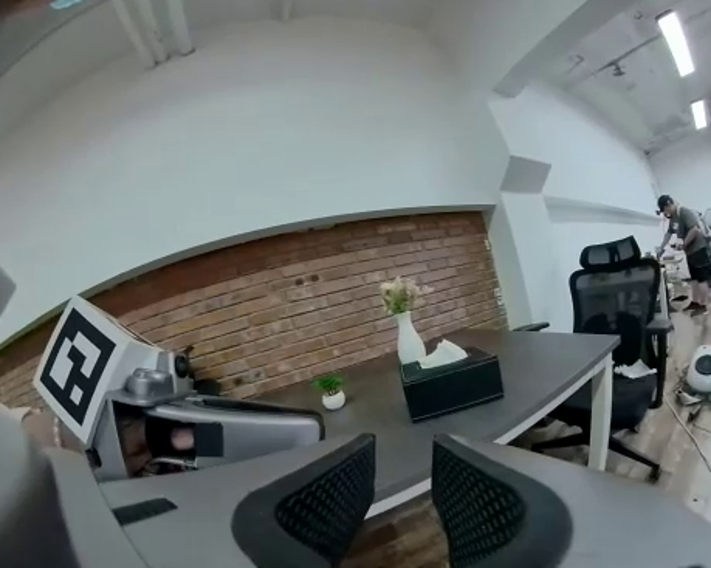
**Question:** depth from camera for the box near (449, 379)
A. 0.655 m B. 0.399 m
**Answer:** B.

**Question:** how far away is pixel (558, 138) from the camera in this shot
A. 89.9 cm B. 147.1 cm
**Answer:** B.

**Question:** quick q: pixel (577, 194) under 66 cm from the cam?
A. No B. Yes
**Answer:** A.

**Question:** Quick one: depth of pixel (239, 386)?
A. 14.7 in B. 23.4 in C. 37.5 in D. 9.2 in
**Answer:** C.

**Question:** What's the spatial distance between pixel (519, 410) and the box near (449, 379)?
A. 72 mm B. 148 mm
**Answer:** B.

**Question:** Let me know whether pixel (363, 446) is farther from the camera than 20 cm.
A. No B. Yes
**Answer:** A.

